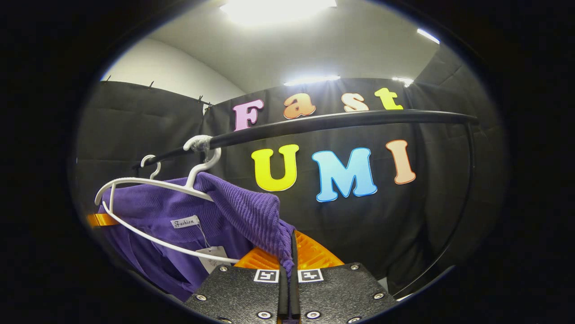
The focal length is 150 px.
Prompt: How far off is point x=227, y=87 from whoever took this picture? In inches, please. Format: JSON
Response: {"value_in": 82.4}

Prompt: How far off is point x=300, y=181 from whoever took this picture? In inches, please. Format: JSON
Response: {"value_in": 31.9}

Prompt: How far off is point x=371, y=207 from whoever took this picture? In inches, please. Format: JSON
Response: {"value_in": 26.3}

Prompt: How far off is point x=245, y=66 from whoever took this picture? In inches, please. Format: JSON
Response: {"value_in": 73.7}

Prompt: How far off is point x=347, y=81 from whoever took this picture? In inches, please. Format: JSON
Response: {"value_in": 35.2}

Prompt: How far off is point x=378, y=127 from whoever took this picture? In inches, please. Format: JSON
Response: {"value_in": 29.8}

